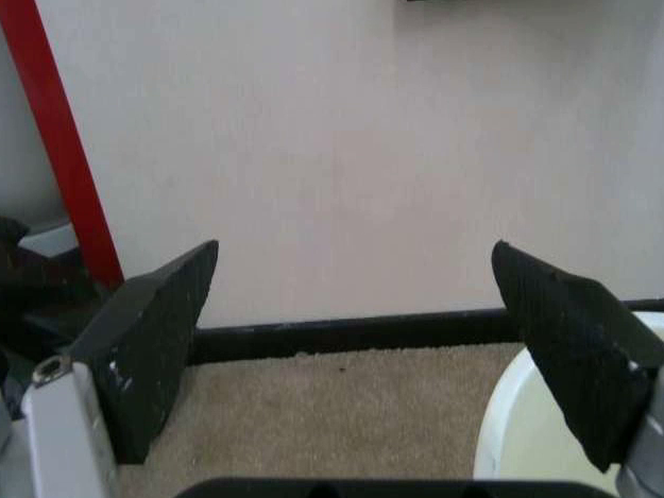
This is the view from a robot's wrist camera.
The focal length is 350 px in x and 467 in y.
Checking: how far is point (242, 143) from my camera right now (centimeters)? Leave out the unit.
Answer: 45.8
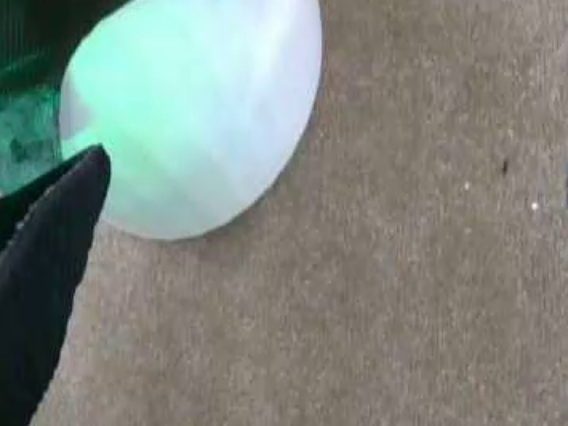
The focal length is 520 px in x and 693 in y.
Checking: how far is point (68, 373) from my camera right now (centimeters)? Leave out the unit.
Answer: 35.0
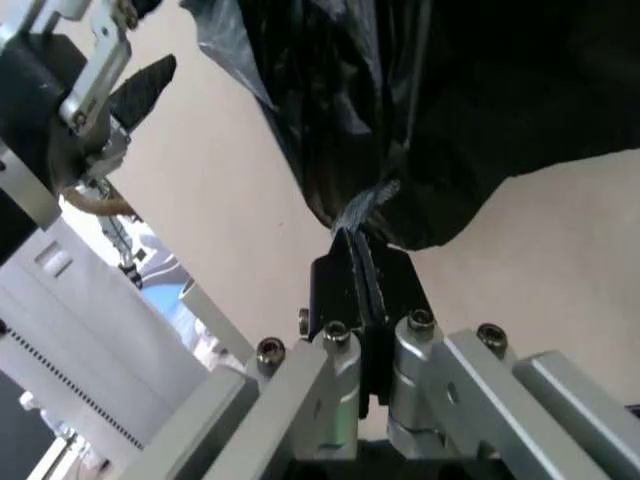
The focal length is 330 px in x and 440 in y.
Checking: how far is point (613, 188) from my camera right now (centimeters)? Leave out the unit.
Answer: 32.8
